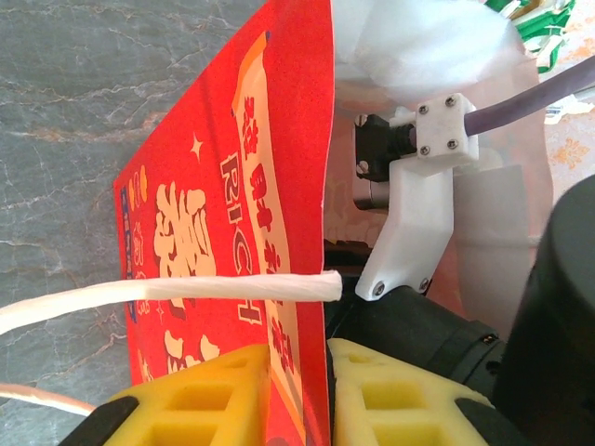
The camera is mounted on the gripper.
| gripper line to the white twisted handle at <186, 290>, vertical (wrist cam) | 2.1 cm up |
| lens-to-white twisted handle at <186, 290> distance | 8.5 cm |
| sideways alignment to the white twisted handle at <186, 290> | 2.6 cm to the left |
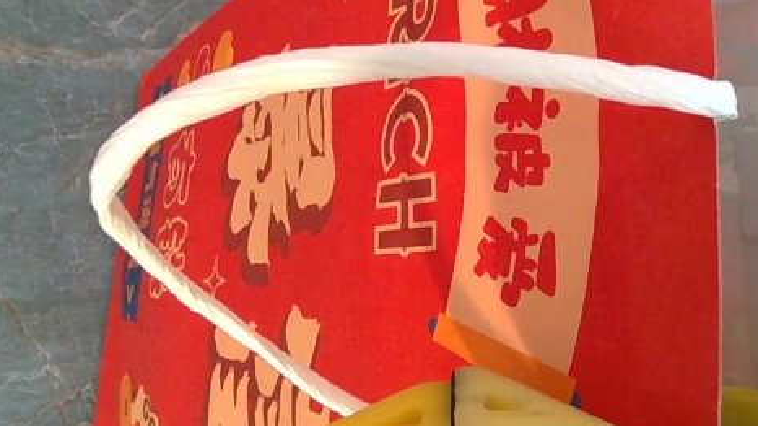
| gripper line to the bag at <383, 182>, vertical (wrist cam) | 0.8 cm up |
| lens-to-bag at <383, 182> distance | 14.0 cm |
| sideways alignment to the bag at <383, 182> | 1.8 cm to the left |
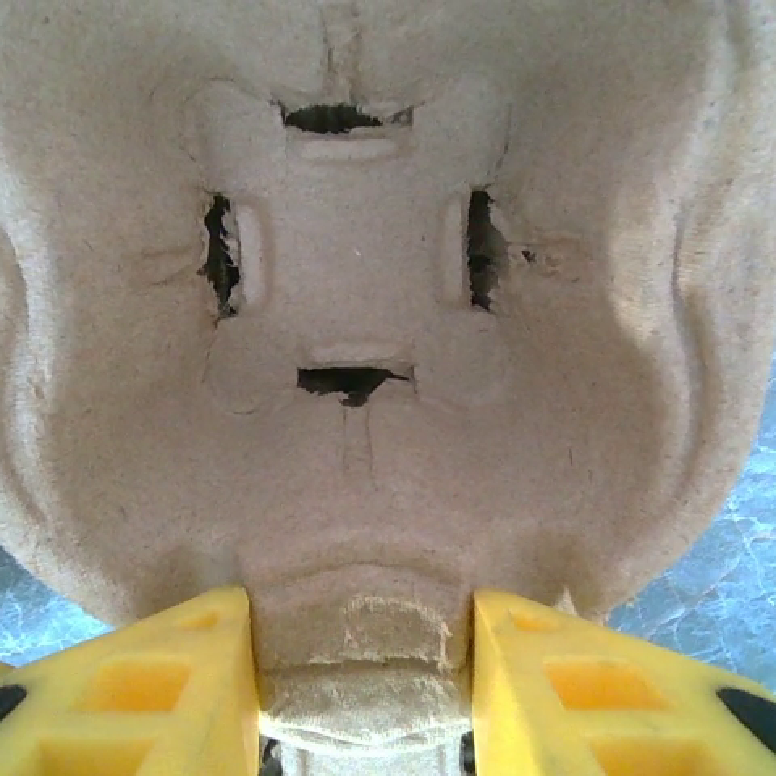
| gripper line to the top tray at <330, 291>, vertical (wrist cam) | 3.6 cm up |
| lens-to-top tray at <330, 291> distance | 11.7 cm |
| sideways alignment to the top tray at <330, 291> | 0.7 cm to the left |
